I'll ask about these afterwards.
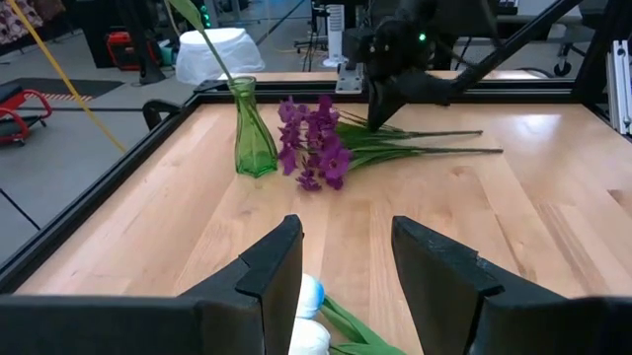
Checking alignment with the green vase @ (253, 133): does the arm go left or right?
left
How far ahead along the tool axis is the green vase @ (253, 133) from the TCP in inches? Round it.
13 inches
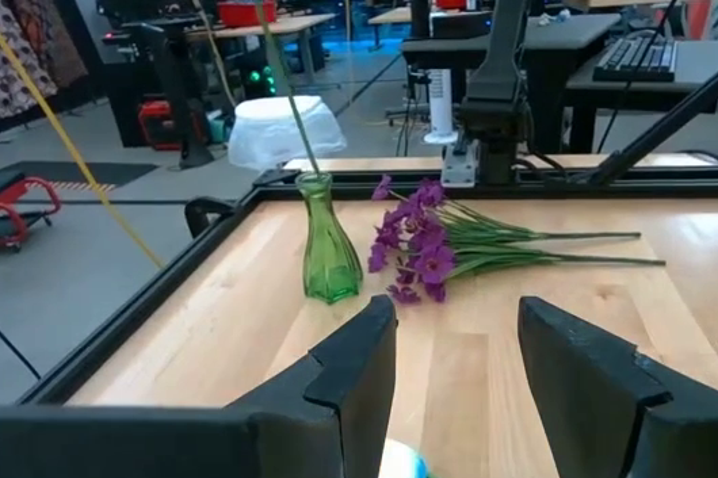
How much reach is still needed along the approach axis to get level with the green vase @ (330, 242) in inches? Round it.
13 inches
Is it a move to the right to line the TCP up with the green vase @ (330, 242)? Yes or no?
no
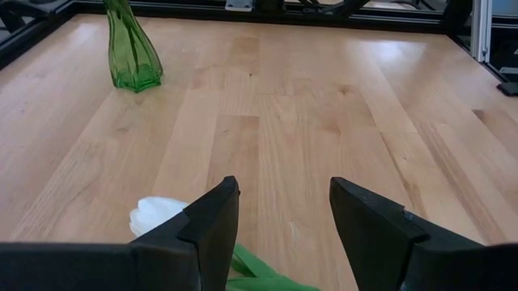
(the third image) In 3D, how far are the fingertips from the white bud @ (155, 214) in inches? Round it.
4 inches
